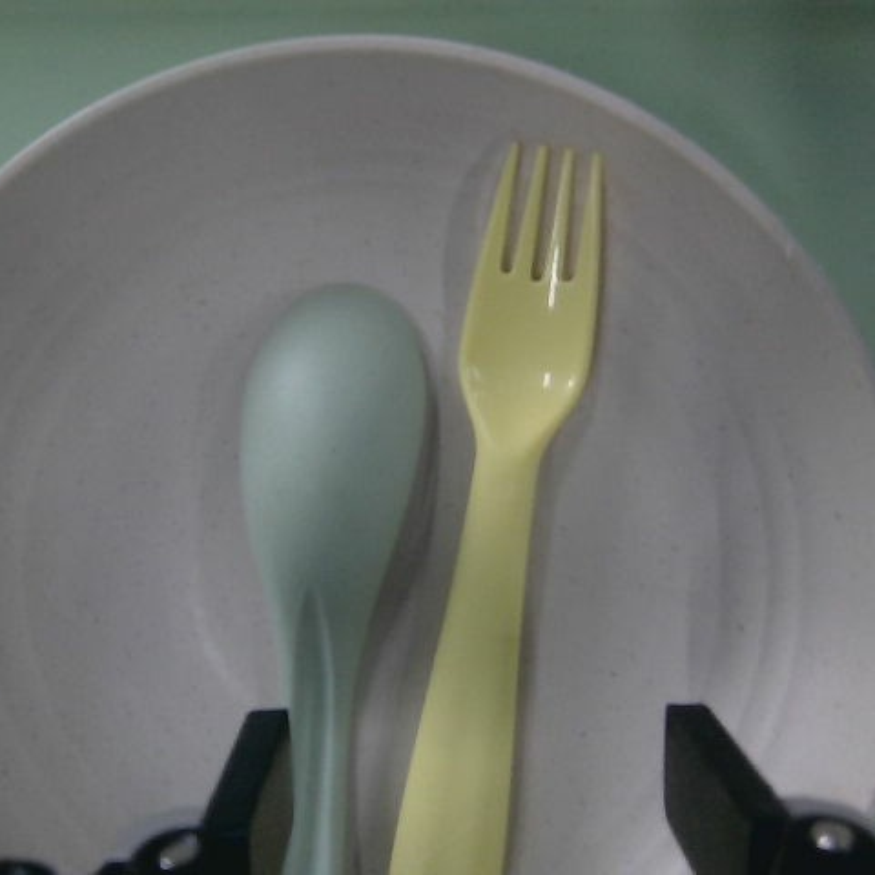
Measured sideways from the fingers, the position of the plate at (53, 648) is 85 mm left.
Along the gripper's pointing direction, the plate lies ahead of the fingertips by 13 mm.
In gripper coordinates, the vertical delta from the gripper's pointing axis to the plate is 14 mm up.
